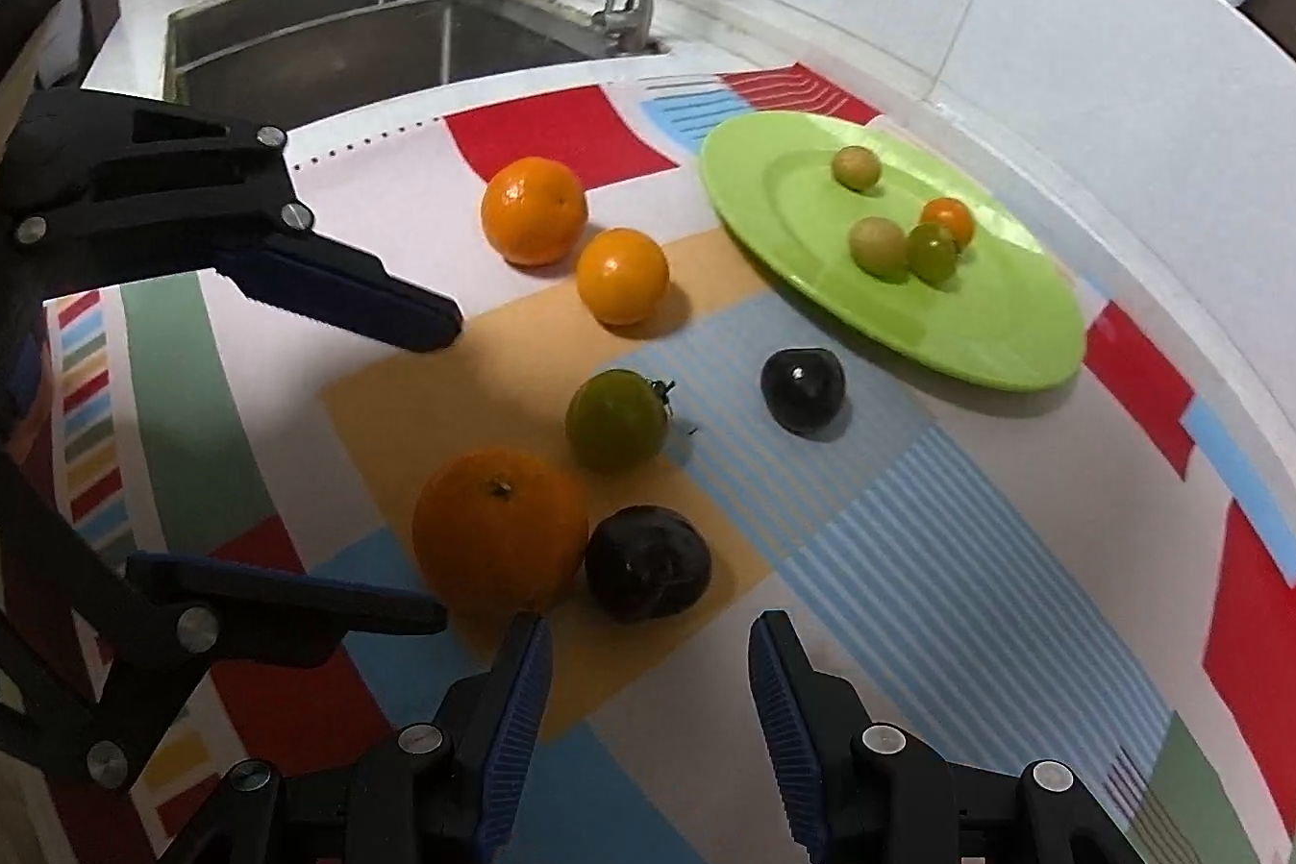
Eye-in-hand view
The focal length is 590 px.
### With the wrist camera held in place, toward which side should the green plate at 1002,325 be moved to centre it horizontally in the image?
Left

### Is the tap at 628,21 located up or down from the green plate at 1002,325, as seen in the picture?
Up

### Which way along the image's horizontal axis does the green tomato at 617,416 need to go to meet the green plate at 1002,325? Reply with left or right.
Right

